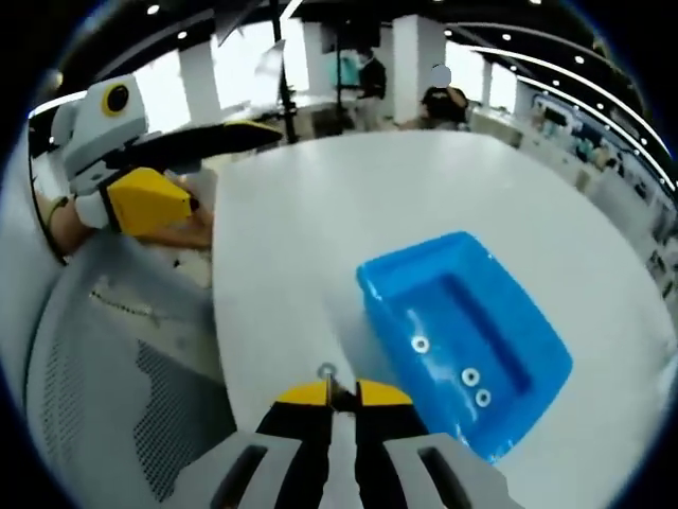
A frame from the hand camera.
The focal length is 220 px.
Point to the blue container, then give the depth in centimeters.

(x=499, y=317), 16.6 cm

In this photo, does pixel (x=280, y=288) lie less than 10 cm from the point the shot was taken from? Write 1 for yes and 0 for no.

0

